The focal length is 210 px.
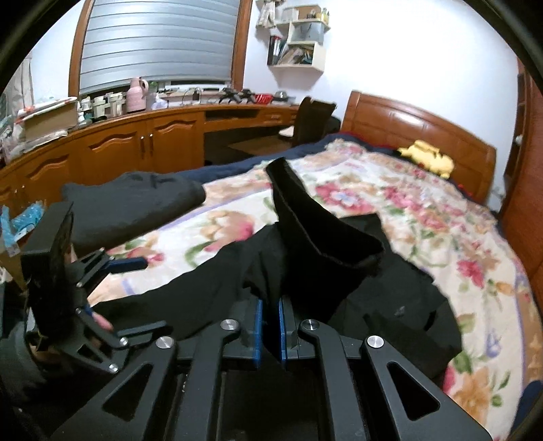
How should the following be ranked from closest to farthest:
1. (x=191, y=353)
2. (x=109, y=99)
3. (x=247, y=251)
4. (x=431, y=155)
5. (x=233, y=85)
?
(x=191, y=353)
(x=247, y=251)
(x=109, y=99)
(x=431, y=155)
(x=233, y=85)

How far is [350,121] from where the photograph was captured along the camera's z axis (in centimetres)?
161.4

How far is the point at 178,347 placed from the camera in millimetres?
65

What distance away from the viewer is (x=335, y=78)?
63.53 inches

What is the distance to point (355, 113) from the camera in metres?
1.57

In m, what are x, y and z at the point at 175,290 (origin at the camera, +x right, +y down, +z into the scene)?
(-0.128, 0.087, 0.261)

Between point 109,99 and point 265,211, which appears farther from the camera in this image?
point 109,99

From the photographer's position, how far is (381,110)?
4.598ft

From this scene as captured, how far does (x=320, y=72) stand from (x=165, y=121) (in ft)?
5.48

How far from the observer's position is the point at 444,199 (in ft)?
2.60

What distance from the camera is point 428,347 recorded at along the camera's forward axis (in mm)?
174

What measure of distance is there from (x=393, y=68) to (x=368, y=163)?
3.709 ft

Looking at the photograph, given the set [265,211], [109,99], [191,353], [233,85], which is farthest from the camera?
[233,85]

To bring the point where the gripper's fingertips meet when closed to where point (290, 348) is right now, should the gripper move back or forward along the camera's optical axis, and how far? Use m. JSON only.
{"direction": "back", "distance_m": 0.060}

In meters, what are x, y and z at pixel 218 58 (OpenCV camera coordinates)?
(-0.508, -1.668, 1.592)

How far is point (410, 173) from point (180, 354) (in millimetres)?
1340

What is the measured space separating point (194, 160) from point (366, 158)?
3.289 ft

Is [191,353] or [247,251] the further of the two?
[247,251]

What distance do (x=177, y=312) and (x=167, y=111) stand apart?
98.6 centimetres

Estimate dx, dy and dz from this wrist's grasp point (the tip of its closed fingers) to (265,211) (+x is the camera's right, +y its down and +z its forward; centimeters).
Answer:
(-1.0, -7.1, 34.9)

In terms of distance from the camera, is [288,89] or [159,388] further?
[288,89]

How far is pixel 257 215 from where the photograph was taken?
0.46 m

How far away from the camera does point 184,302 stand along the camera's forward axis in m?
0.25

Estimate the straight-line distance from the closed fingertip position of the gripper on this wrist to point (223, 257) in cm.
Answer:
19.0

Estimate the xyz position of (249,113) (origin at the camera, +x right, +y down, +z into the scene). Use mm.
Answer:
(-139, -797, 1356)

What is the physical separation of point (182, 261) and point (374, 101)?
74.04 inches

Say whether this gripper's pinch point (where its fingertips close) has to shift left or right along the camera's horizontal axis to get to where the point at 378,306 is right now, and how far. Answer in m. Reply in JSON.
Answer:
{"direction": "right", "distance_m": 0.153}
